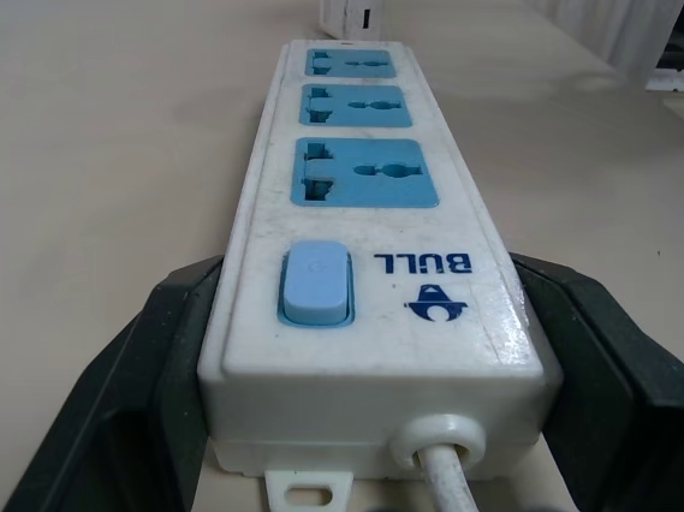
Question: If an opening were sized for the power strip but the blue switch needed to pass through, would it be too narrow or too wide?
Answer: Too wide

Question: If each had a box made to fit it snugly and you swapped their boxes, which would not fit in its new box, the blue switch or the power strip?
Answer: The power strip

